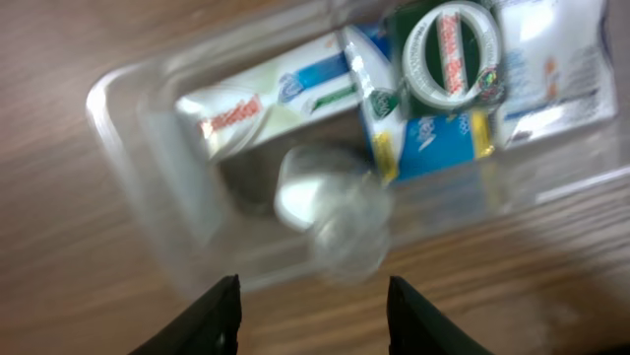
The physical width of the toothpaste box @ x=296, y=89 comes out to 0.048 m.
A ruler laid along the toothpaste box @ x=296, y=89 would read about 0.113 m.
